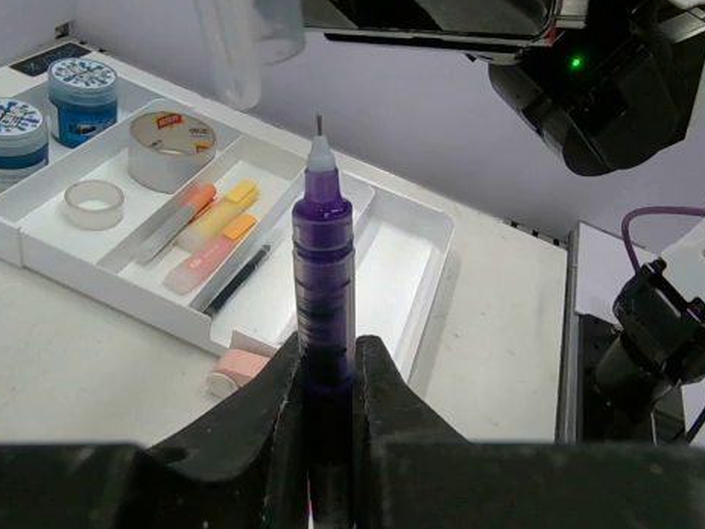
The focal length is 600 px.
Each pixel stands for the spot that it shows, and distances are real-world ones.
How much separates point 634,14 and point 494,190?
58.0 cm

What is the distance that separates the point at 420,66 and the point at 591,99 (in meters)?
0.538

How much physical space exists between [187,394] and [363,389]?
366mm

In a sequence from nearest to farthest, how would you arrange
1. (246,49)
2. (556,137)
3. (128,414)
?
(246,49) < (556,137) < (128,414)

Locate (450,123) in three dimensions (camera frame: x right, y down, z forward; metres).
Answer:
(0.125, -0.178, 0.760)

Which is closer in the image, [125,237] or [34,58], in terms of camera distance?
[125,237]

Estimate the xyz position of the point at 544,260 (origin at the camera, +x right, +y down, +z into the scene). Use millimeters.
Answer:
(230, -4, 709)

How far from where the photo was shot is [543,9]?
10.9 centimetres

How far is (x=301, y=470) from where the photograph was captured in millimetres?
95

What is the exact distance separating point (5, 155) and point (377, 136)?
445 millimetres

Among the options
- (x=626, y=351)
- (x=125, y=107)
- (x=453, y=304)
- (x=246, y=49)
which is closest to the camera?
(x=246, y=49)

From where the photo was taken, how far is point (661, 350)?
473 mm

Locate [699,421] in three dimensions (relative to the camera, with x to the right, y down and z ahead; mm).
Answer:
(311, 141, 523)

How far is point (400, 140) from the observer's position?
790mm

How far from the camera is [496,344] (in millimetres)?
574

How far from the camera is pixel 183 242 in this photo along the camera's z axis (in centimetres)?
54.2

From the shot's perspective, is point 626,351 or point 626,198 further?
point 626,198

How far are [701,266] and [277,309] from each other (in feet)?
1.120

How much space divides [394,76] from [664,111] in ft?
1.799

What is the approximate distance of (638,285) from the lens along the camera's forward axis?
19.23 inches

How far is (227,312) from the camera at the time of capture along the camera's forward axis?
503 mm

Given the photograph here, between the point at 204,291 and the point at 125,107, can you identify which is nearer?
the point at 204,291

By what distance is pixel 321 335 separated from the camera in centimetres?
10.1
